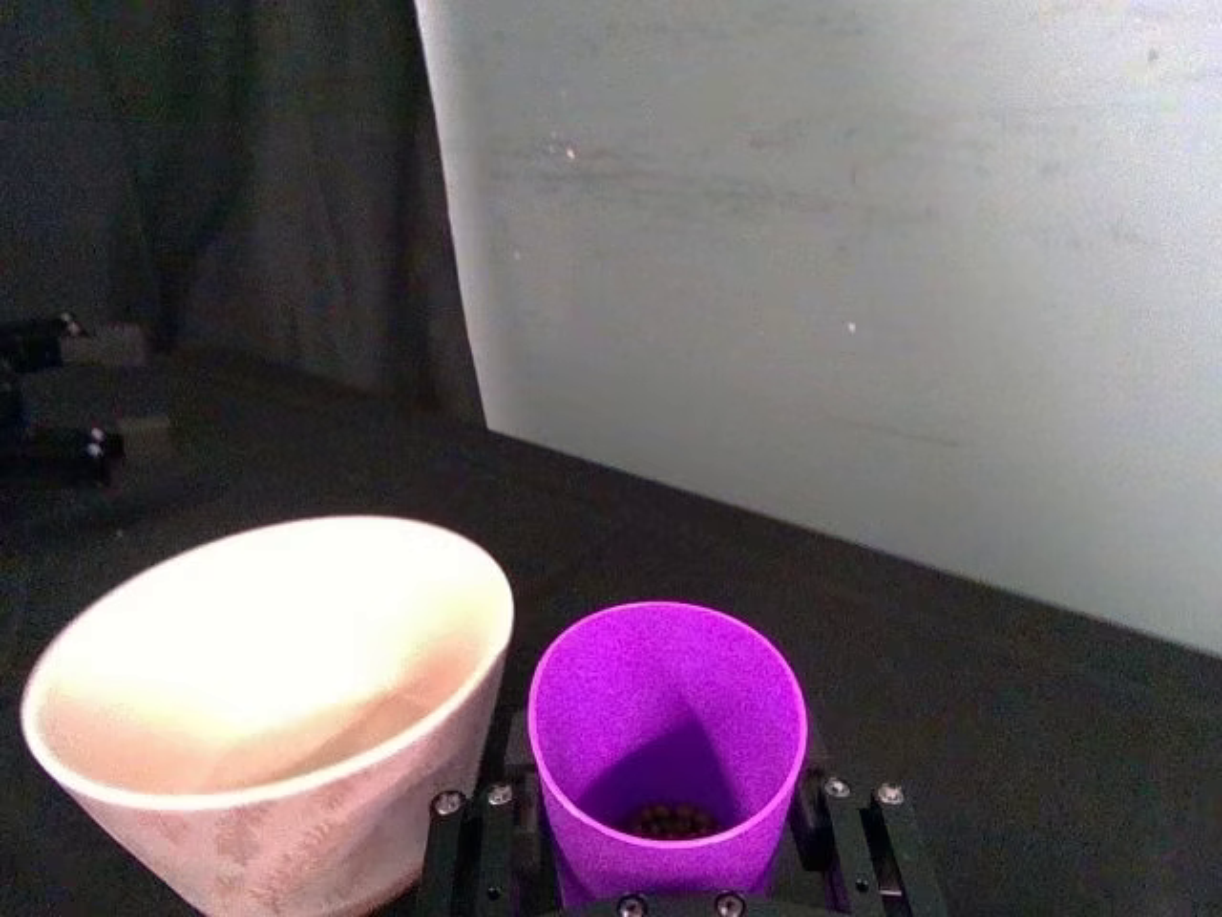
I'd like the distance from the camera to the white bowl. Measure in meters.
Looks like 0.276 m.
